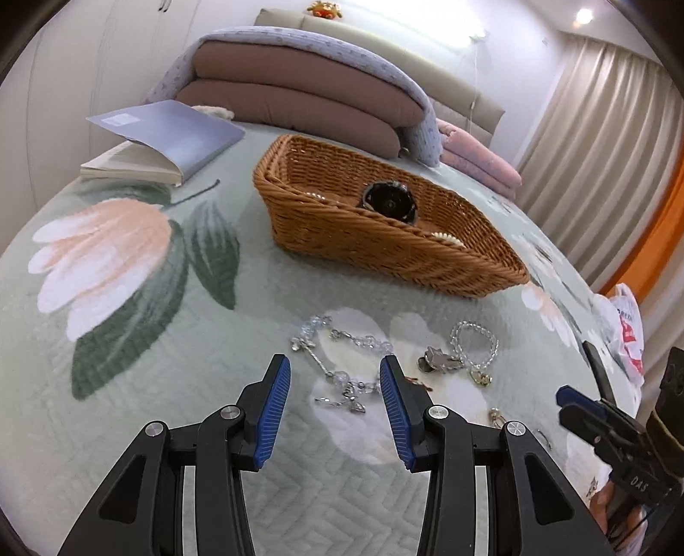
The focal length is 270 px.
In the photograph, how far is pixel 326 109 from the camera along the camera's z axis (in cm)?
56.9

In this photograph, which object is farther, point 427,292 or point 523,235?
point 523,235

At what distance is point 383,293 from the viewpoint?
22.7 centimetres

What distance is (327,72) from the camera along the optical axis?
0.511 metres

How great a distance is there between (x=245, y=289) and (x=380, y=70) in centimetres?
68.0

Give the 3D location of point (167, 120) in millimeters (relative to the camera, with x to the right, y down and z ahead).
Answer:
(-256, -239, 278)

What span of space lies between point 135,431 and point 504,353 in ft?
1.005

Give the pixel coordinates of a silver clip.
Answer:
(437,359)

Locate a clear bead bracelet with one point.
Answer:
(473, 347)

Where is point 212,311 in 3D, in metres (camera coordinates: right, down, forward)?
(-0.083, 0.021, 0.155)

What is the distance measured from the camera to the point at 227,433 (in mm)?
63

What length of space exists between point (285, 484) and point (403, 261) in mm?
192

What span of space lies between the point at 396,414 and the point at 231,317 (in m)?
0.118

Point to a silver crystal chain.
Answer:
[338, 364]

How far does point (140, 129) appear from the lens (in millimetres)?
221

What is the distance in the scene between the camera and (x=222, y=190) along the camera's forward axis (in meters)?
0.264

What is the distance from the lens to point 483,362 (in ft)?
0.682

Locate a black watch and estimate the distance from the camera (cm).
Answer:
(388, 200), 27.0 cm

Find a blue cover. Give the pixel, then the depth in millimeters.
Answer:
[167,140], 242 millimeters

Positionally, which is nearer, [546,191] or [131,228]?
[131,228]

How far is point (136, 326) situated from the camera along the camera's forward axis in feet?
0.407

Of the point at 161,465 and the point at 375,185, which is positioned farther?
the point at 375,185

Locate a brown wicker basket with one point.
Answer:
(377, 238)
